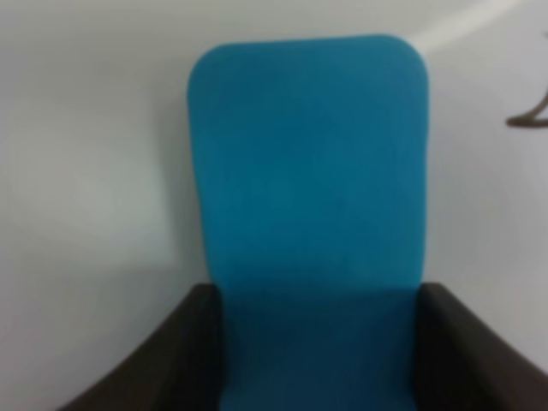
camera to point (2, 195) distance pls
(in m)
~0.132 m
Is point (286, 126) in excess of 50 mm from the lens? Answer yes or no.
Yes
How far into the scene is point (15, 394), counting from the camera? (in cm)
~13.7 cm
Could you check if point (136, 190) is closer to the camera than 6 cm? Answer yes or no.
No
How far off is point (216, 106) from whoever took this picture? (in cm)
~11.4 cm
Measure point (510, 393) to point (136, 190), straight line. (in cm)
~9.4 cm
